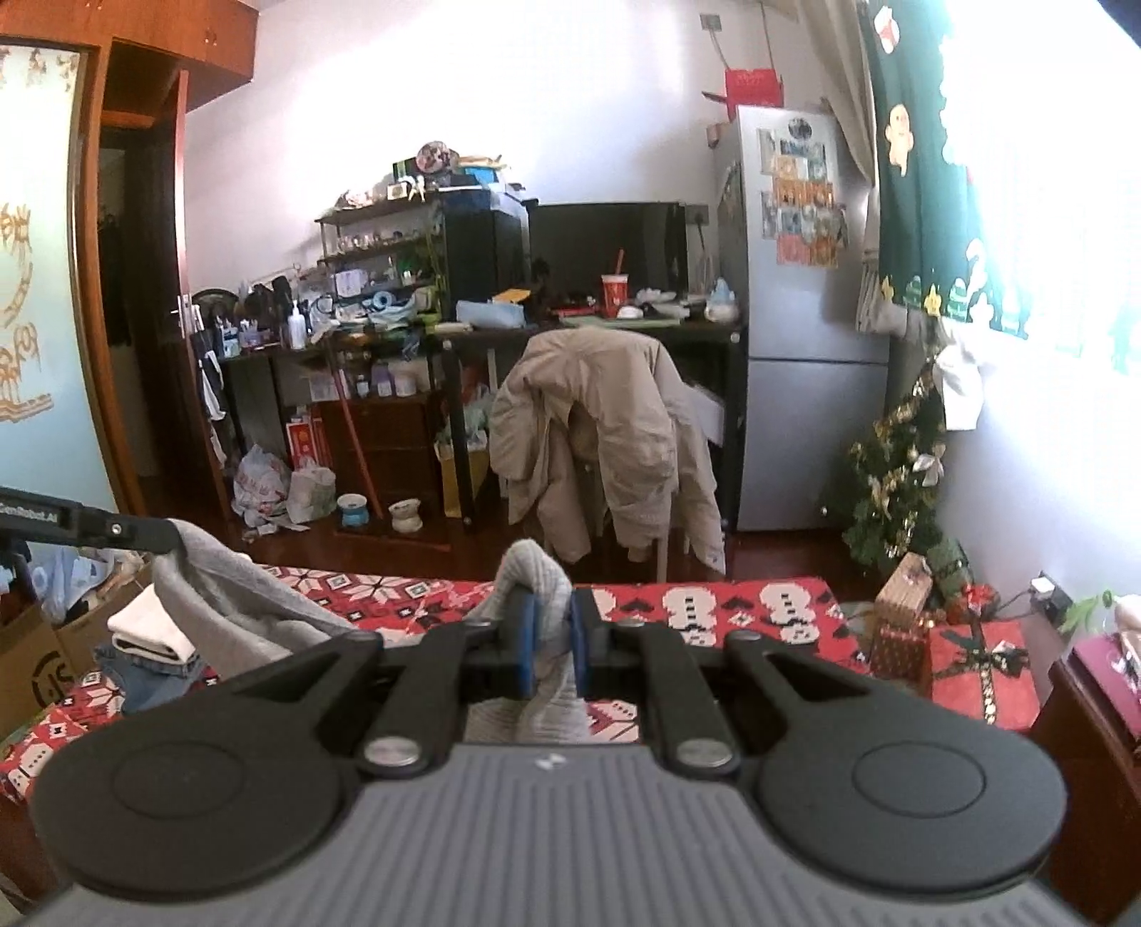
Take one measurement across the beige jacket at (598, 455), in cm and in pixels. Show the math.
True size ≈ 54.4 cm
Edge pixels: (491, 468), (705, 443)
Size in pixels = √((705 - 491)² + (468 - 443)²) = 215 px
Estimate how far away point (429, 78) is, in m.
1.813
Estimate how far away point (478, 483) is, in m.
2.047
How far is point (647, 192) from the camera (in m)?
1.889
